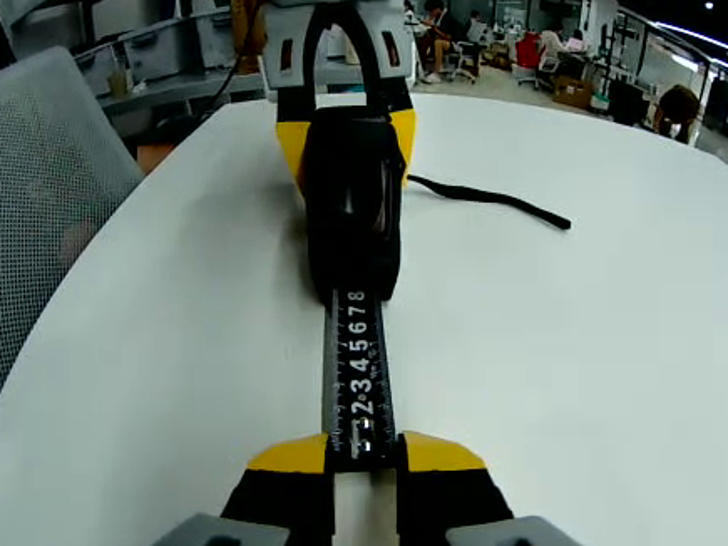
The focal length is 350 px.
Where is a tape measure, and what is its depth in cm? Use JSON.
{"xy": [362, 439], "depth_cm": 11.4}
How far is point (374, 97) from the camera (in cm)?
20.1
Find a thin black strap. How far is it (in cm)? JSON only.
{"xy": [459, 193], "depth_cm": 26.1}
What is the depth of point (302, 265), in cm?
20.1
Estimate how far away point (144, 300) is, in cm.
17.5
